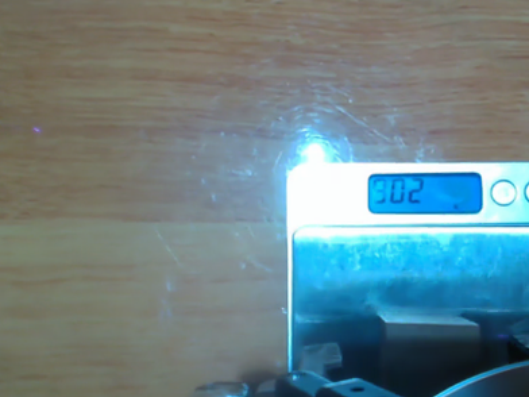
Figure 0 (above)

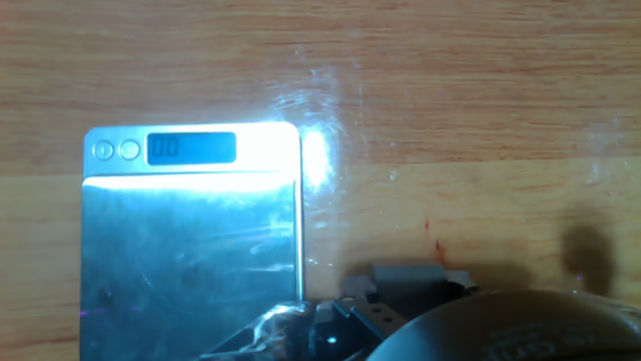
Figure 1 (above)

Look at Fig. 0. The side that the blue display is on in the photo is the right.
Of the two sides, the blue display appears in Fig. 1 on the left.
